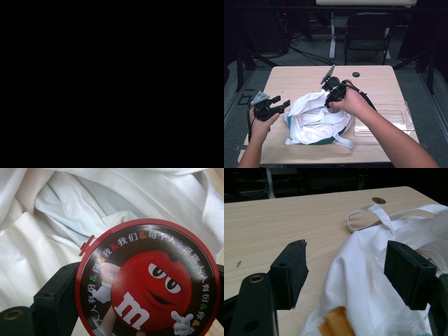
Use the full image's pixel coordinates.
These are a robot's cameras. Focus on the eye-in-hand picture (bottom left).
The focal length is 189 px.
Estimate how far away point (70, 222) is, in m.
0.249
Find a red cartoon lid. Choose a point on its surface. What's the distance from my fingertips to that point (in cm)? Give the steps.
Where the fingertips would meet: at (141, 273), depth ≈ 11.2 cm
Red cartoon lid: at (147, 288), depth ≈ 7.7 cm
Ahead = object depth - fingertip depth = 7.7 - 11.2 = -3.5 cm
Right of the fingertips ≈ 0.0 cm
Down from the fingertips ≈ 0.4 cm
Total distance = √(ahead² + right² + down²) = √((-3.5)² + 0.0² + 0.4²) = 3.5 cm
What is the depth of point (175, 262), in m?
0.076
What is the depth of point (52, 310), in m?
0.065
